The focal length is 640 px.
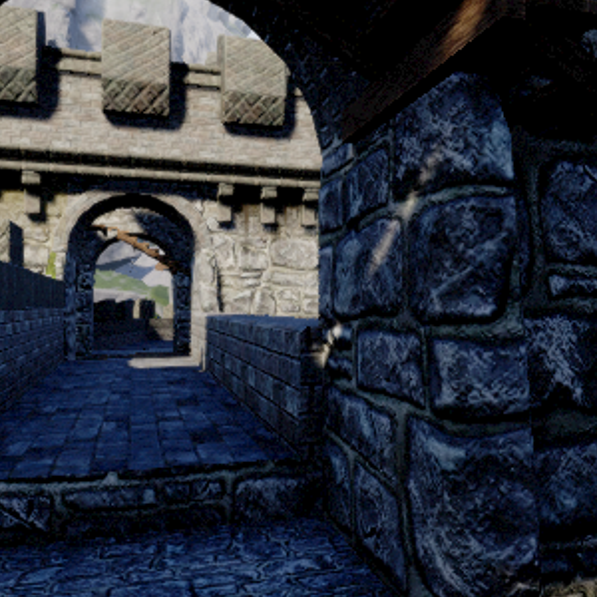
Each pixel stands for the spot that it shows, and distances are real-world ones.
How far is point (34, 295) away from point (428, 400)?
26.2 feet

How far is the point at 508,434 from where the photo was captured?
9.97ft

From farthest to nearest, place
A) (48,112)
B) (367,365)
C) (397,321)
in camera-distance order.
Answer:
(48,112), (367,365), (397,321)

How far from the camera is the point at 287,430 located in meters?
5.39

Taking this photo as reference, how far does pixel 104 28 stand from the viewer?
13366mm

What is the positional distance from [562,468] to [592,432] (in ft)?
0.89

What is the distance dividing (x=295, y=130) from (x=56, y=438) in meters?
10.6

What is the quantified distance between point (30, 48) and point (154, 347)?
600 inches

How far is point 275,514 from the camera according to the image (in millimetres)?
4943

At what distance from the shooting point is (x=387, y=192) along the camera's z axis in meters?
3.75

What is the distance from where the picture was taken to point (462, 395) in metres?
3.01

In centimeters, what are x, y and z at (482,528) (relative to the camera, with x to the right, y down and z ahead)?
(90, 111, 300)

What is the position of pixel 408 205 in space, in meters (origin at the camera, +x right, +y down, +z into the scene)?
(0.62, -0.50, 3.44)

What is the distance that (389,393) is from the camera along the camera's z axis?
3697mm

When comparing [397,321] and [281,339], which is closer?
[397,321]

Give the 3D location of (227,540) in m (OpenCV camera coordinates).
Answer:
(-0.48, 1.72, 4.55)

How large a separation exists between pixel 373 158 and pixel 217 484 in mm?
2663

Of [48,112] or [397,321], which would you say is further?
[48,112]

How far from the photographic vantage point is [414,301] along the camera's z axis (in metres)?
3.36

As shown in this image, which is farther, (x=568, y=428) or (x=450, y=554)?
(x=568, y=428)

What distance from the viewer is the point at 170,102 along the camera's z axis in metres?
13.8

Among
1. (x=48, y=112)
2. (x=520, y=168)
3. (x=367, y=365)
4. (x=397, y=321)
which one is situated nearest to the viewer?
(x=520, y=168)

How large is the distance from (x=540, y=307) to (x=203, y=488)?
9.29 ft
